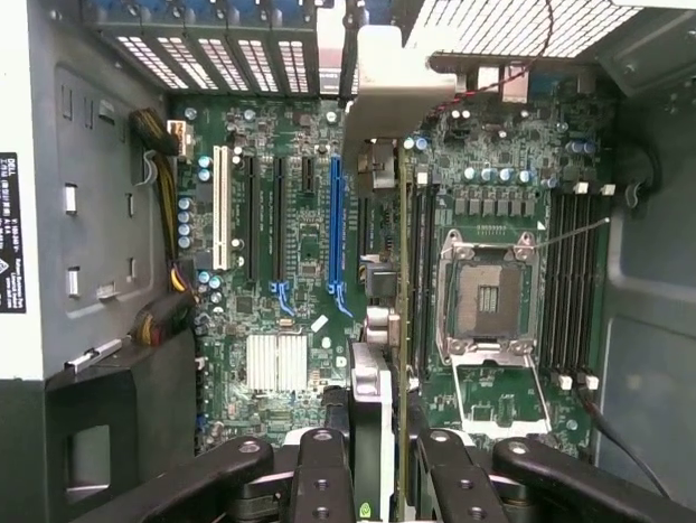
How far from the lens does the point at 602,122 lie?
327 millimetres

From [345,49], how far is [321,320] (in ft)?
0.60

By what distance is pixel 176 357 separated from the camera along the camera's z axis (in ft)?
0.89

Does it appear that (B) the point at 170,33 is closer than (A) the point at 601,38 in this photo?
Yes

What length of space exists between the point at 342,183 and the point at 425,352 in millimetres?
139

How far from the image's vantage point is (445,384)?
0.33 metres

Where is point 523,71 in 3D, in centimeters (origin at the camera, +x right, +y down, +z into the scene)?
(11.5, -12.5, 29.0)

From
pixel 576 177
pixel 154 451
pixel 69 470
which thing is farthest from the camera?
pixel 576 177

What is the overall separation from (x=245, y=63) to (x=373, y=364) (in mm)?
196

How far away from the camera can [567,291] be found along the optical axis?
0.33 metres

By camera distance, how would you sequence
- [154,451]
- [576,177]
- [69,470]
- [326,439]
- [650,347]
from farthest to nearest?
[576,177], [650,347], [154,451], [69,470], [326,439]

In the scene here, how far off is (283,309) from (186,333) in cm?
6.6

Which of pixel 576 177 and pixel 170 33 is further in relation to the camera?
pixel 576 177

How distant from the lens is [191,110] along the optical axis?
1.023ft

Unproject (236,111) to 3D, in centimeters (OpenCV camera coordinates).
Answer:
(-7.9, -10.7, 31.5)

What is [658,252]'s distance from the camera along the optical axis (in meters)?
0.29

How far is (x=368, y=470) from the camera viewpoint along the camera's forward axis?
12.2 centimetres

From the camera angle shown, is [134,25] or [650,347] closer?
[134,25]

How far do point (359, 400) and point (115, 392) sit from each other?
0.14 meters

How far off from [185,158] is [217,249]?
0.07m

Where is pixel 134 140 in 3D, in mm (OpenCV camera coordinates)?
(-130, -73, 267)

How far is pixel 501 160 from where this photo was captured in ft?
1.06

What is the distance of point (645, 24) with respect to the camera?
0.23m
